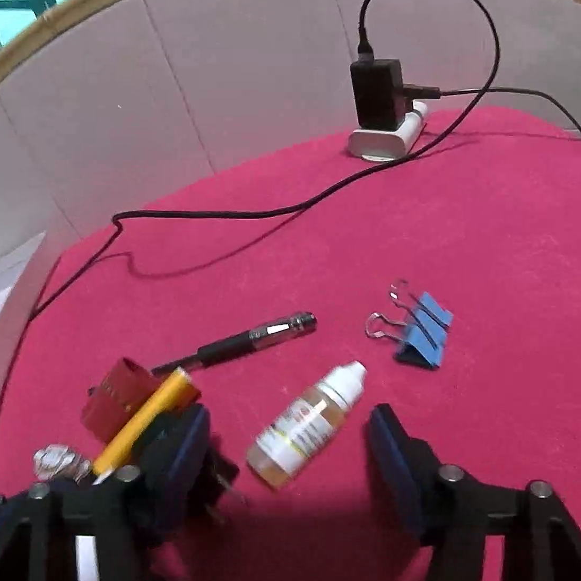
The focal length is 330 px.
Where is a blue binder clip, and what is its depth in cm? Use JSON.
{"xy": [423, 336], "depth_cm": 13.8}
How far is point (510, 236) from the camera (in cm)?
17.6
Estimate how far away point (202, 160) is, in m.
0.336
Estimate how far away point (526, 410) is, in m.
0.112
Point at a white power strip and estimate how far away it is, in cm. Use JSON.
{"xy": [386, 142], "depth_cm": 25.7}
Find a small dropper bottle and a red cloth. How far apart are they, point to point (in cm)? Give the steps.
Small dropper bottle: at (309, 424), depth ≈ 12.1 cm
Red cloth: at (531, 283), depth ≈ 15.0 cm
Difference in the image plane ≈ 14.6 cm
Depth difference = 15.0 - 12.1 = 2.9 cm
Total distance = √(difference in the image plane² + depth difference²) = √(14.6² + 2.9²) = 14.9 cm
